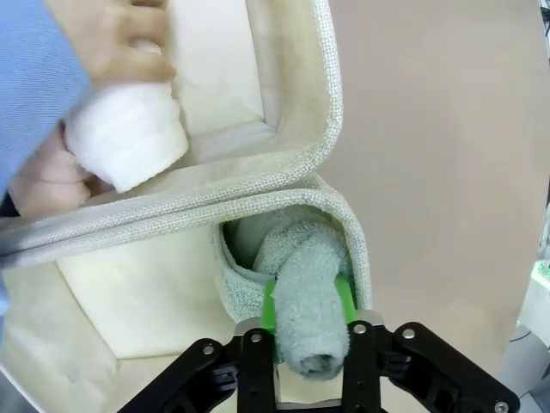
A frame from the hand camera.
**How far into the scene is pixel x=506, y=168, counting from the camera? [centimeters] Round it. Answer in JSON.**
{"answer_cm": 28}

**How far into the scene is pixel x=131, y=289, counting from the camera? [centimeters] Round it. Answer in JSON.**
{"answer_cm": 28}

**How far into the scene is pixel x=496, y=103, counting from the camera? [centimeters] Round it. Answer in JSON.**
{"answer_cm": 25}

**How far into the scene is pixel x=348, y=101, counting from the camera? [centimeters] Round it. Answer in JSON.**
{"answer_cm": 24}

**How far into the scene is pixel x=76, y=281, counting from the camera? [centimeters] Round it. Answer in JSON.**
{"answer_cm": 27}

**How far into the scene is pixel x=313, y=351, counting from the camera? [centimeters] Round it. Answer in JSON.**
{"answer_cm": 9}

